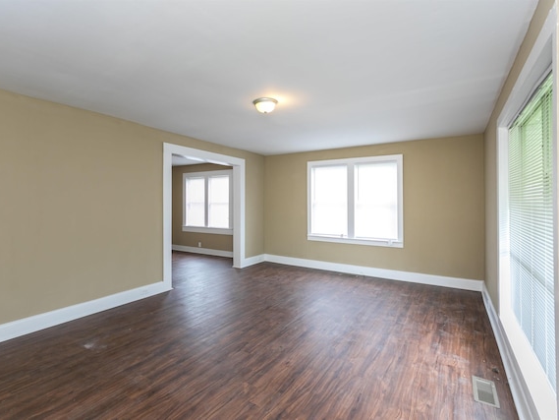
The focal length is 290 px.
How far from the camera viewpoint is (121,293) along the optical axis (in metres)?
3.96

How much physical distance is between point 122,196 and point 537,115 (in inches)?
177

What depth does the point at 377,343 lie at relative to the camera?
9.65ft

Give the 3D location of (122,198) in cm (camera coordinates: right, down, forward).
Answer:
(-219, -16, 399)

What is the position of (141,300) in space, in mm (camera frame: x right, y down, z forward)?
(-1984, 1302, 4141)

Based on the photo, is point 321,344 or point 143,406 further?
point 321,344

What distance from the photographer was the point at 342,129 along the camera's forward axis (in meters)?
4.46

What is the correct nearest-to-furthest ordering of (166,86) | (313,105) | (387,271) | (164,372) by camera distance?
(164,372) → (166,86) → (313,105) → (387,271)

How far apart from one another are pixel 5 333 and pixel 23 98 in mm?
2452

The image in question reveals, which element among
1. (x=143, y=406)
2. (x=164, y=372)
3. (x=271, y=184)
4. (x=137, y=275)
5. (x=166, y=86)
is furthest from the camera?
(x=271, y=184)

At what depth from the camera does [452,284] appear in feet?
16.1

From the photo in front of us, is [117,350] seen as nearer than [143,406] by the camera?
No

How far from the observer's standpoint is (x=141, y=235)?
426 centimetres

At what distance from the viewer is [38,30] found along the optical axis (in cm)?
191

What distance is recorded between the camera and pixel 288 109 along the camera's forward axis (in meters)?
3.54

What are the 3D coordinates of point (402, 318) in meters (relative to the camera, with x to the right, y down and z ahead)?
(1.50, 1.32, 3.60)

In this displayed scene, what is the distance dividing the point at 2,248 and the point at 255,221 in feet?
14.5

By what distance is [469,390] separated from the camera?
2.22 m

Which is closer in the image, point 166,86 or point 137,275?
point 166,86

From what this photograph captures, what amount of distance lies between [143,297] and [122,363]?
1.83 meters

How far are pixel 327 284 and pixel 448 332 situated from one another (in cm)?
205

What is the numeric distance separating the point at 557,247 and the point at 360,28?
64.9 inches

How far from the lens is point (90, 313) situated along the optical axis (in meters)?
3.61
